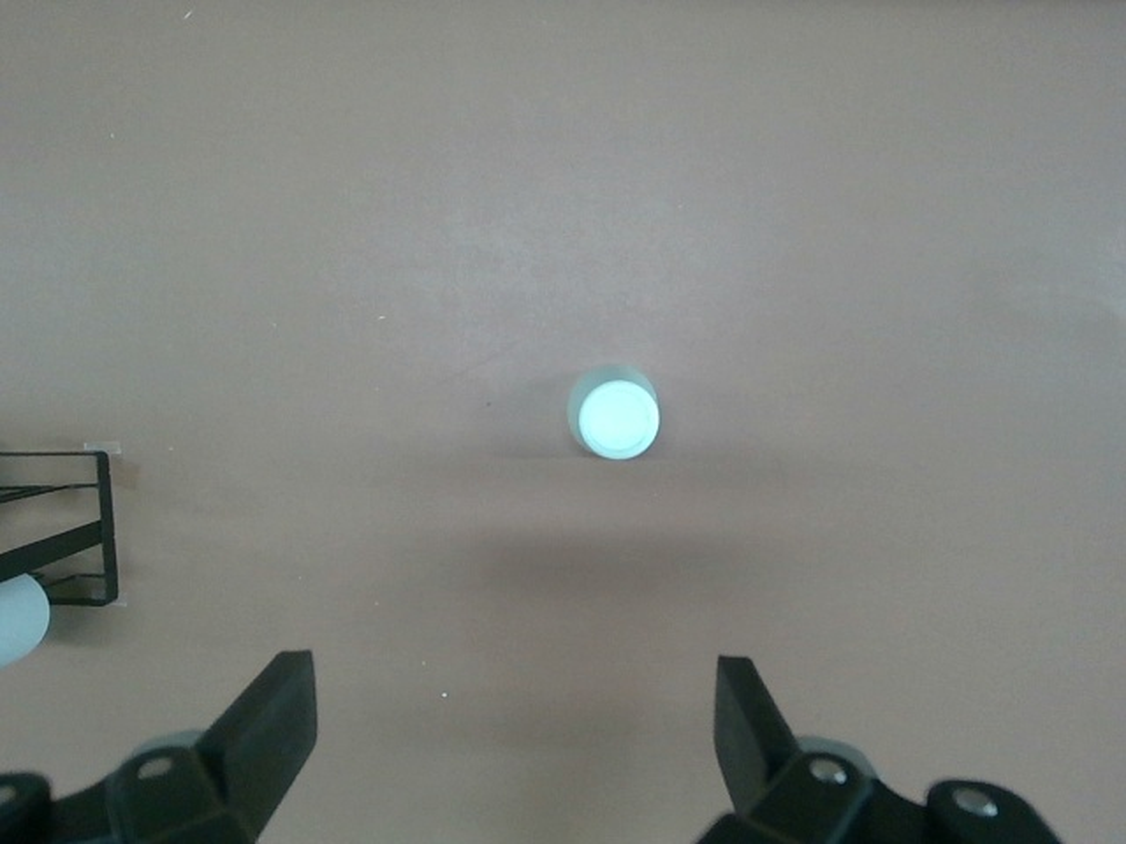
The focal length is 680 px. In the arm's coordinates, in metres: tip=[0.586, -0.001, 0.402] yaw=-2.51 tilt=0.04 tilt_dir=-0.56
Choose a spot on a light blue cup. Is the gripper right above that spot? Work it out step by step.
Light blue cup: at (611, 408)
Where the gripper would land: (556, 457)
Error right in the picture ~ 0.040 m
Error up in the picture ~ 0.044 m
Picture right, in the arm's axes = (cos(yaw), sin(yaw)) = (cos(-2.51), sin(-2.51)) = (-0.807, -0.590)
Picture up, in the arm's axes = (-sin(yaw), cos(yaw)) = (0.590, -0.807)
Move = error right * picture right + error up * picture up = 0.040 * (-0.807, -0.590) + 0.044 * (0.590, -0.807) = (-0.006, -0.059) m
Target = tip + move = (0.586, -0.001) + (-0.006, -0.059) = (0.580, -0.060) m
Length of the move = sqrt((-0.006)**2 + (-0.059)**2) = 0.059 m
Lined up (within 0.02 m)? 0.059 >= 0.02, so no
